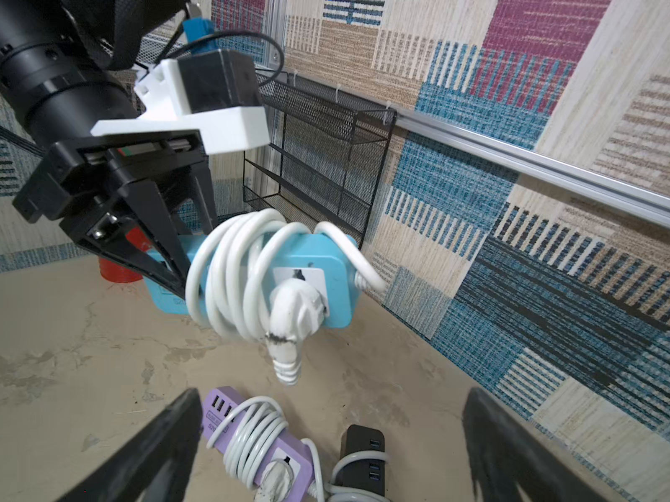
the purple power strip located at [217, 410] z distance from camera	0.353 meters
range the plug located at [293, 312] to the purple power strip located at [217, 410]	0.275 meters
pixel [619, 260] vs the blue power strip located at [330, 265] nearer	the blue power strip located at [330, 265]
